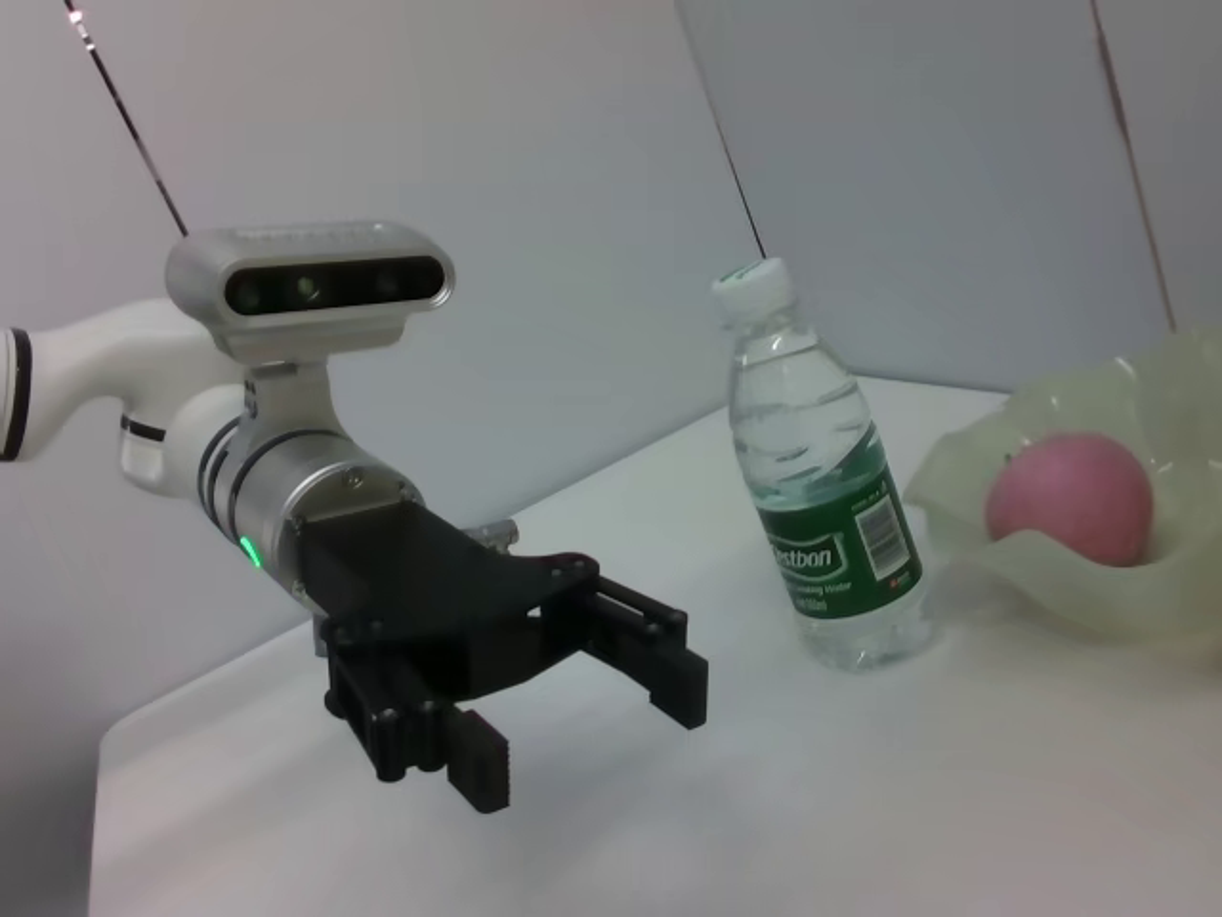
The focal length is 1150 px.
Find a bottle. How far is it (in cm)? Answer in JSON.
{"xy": [825, 509], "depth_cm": 47.7}
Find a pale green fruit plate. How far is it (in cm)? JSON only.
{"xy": [1163, 593], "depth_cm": 41.4}
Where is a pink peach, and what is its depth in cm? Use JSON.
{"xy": [1072, 497], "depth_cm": 47.9}
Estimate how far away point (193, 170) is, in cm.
77.3
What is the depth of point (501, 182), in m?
0.857
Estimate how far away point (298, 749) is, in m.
0.656
